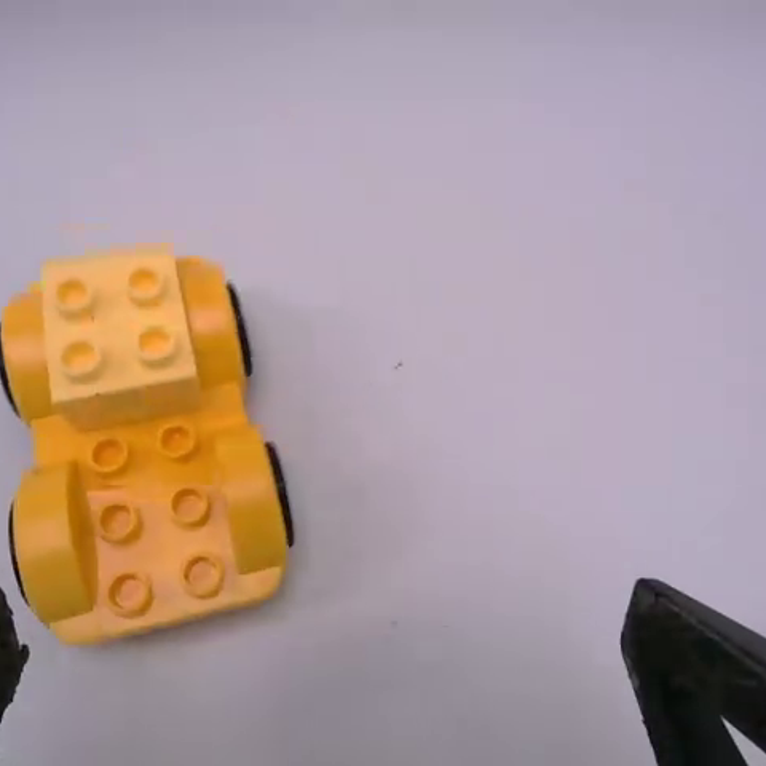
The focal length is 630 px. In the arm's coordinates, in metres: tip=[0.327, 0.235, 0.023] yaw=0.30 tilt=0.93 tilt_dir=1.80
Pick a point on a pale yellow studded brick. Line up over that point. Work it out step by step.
Pale yellow studded brick: pixel (117, 334)
Where the gripper would land: (298, 654)
Gap right in the picture ≈ -0.044 m
Gap up in the picture ≈ 0.064 m
Picture right, in the arm's axes = (cos(yaw), sin(yaw)) = (cos(0.30), sin(0.30)) = (0.955, 0.296)
Picture up, in the arm's axes = (-sin(yaw), cos(yaw)) = (-0.296, 0.955)
Move = gap right × picture right + gap up × picture up = -0.044 × (0.955, 0.296) + 0.064 × (-0.296, 0.955) = (-0.061, 0.048) m
New position = tip + move = (0.327, 0.235) + (-0.061, 0.048) = (0.266, 0.283) m
Distance to move = √((-0.061)² + 0.048²) = 0.078 m
Lined up already (within 0.02 m)? 0.078 ≥ 0.02, so no
